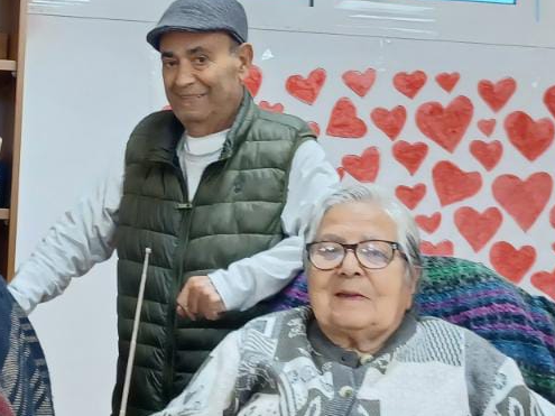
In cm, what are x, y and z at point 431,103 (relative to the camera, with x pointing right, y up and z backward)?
(51, 35, -413)

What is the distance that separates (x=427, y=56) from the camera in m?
4.17

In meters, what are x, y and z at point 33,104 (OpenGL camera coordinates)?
(-0.78, 0.33, -3.78)

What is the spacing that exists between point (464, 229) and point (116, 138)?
1.21 m

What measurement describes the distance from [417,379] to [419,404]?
46mm

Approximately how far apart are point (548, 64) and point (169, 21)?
2042 millimetres

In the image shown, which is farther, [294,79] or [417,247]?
[294,79]

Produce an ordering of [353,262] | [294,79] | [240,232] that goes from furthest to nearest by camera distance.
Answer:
[294,79]
[240,232]
[353,262]

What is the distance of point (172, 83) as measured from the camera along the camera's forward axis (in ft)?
8.67

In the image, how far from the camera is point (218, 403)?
6.65 ft

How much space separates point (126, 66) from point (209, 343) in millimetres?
1574

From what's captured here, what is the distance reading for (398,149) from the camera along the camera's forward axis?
4085mm

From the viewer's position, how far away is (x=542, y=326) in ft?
7.24

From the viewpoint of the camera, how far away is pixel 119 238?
109 inches

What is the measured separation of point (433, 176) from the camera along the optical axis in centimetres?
410

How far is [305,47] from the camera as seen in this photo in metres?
4.06

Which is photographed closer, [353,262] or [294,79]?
[353,262]

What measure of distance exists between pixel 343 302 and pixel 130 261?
803mm

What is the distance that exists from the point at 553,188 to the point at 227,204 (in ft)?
6.17

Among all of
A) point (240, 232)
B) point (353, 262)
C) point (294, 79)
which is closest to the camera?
point (353, 262)

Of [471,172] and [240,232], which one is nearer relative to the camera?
[240,232]

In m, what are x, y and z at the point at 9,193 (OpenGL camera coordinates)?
(-0.76, 0.04, -3.35)

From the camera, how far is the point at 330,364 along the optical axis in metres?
2.04
